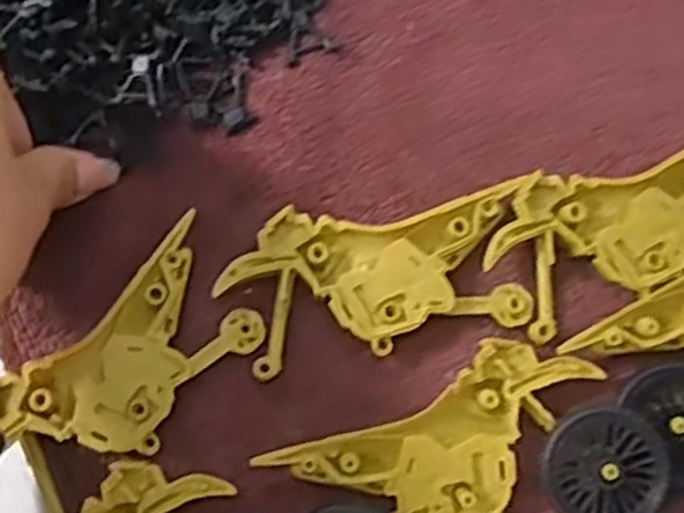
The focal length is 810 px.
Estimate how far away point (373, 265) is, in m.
0.263
